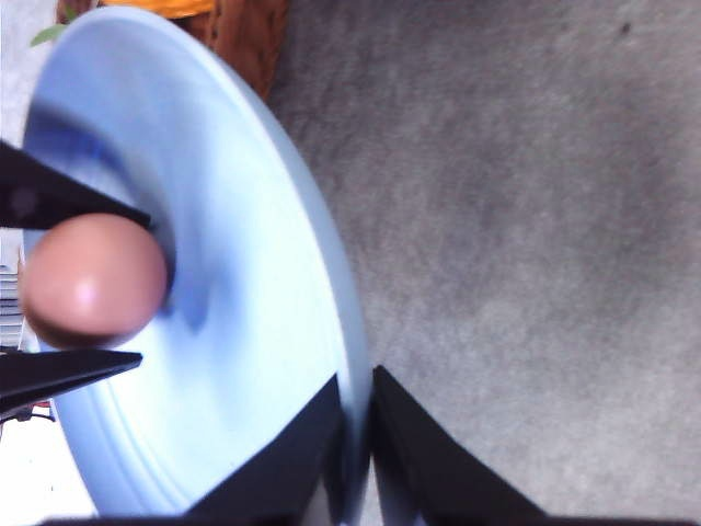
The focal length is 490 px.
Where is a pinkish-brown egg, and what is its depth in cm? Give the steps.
Position in the image: (93, 278)
Edge pixels: (88, 214), (97, 345)
Span in pixels = sqrt((97 - 88)^2 + (345 - 214)^2) = 131 px
Physical span: about 4.2 cm
Distance from the camera = focal length * physical span / span in pixels = 490 * 4.2 / 131 = 15.7 cm
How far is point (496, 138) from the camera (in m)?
0.219
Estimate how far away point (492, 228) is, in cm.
21.8
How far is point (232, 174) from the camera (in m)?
0.144
